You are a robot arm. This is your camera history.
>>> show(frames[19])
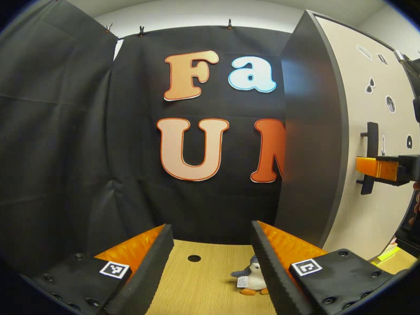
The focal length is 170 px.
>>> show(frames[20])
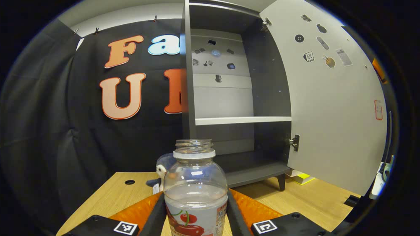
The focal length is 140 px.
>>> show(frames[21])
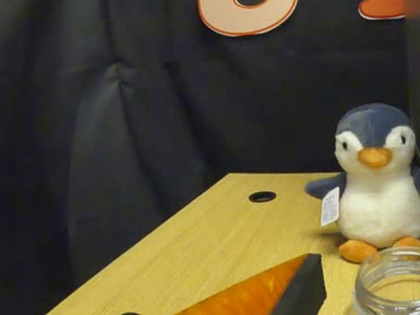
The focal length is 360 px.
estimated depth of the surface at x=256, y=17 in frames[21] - 791 mm
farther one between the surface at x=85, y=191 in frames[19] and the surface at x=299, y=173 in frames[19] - The surface at x=85, y=191 in frames[19]
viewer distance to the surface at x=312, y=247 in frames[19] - 88 mm
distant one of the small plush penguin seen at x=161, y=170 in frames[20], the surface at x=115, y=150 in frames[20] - The surface at x=115, y=150 in frames[20]
